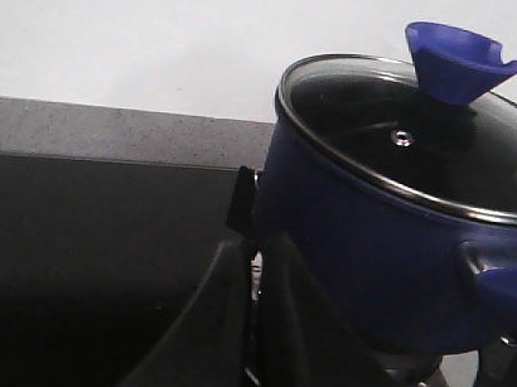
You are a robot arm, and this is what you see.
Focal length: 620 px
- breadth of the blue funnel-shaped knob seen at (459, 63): 4.5 cm
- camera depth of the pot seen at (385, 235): 27.3 cm
